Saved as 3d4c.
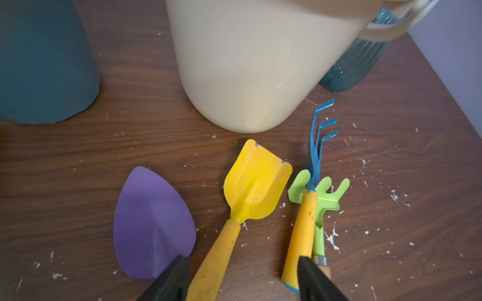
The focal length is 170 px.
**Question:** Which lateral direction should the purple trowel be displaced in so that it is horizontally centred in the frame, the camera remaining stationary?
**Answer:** right

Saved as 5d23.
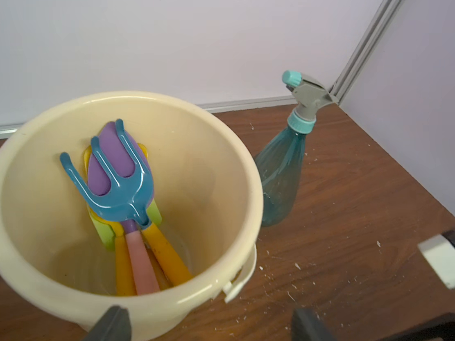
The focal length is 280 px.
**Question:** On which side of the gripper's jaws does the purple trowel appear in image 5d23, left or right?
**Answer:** left

